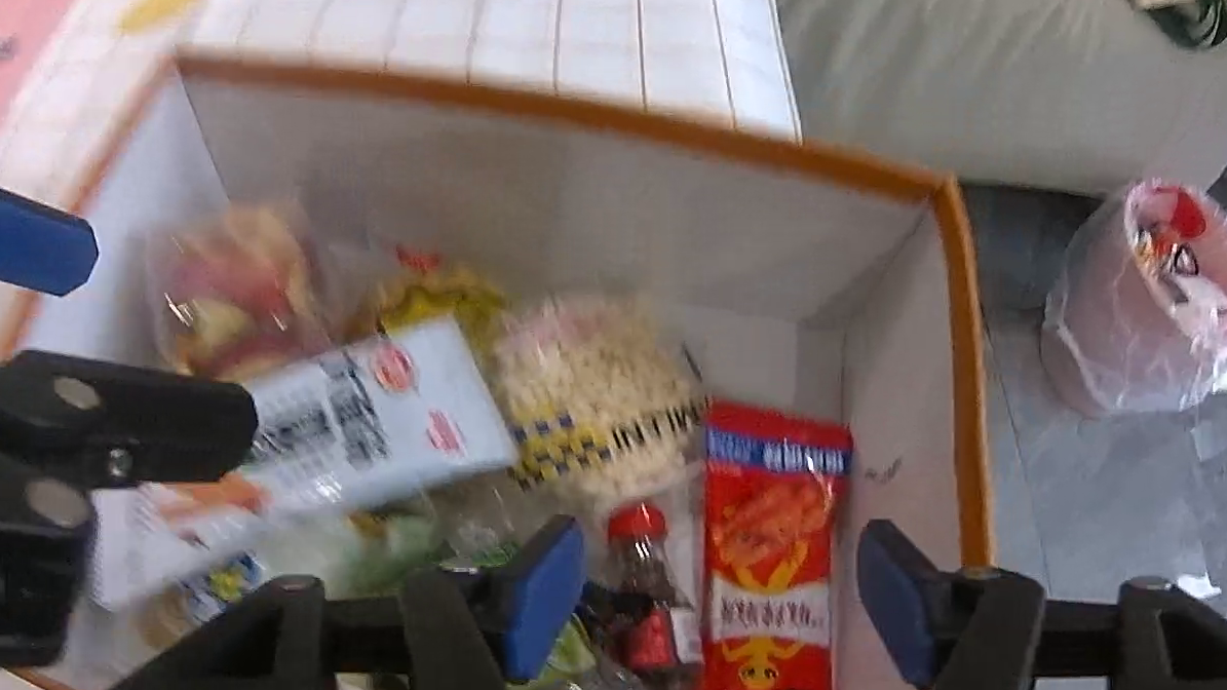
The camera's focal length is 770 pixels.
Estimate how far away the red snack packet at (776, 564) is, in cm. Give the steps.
Real size ~ 4.9 cm
Edge pixels: (703, 560), (833, 568)
Size in pixels = sqrt((833 - 703)**2 + (568 - 560)**2) = 130 px
Depth = focal length * real size / size in pixels = 770 * 4.9 / 130 = 29.0 cm
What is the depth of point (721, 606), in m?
0.265
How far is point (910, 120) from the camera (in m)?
0.697
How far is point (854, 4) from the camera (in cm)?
60.2
